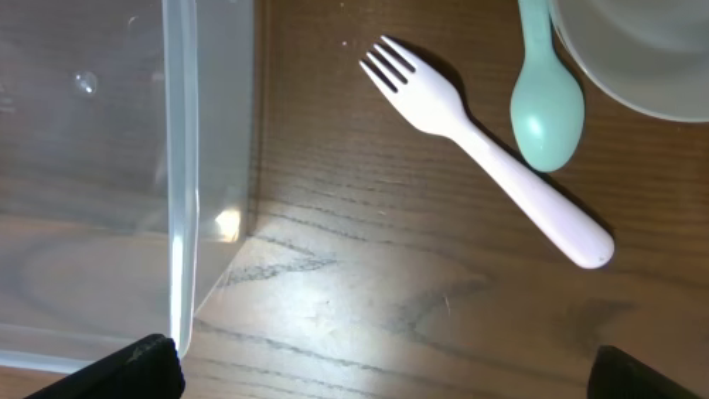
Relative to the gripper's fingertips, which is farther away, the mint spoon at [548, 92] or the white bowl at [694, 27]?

The white bowl.

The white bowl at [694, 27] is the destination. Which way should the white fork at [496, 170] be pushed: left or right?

Right.

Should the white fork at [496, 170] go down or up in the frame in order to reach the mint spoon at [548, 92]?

Up.

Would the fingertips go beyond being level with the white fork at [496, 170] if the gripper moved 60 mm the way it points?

No.

